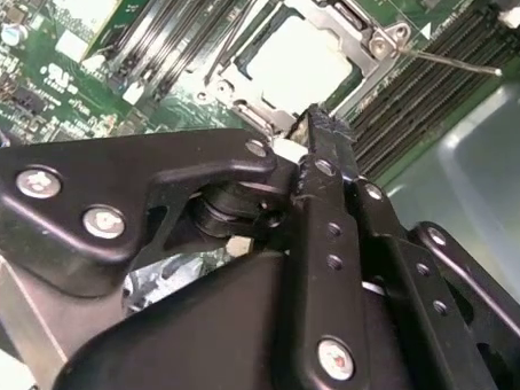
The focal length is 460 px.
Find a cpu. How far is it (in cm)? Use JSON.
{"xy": [292, 67], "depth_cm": 23.0}
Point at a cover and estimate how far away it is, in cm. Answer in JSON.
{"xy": [349, 15], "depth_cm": 22.1}
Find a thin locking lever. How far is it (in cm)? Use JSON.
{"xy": [456, 62], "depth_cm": 23.4}
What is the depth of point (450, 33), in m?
0.227
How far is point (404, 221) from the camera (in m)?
0.247
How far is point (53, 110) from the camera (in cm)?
24.9
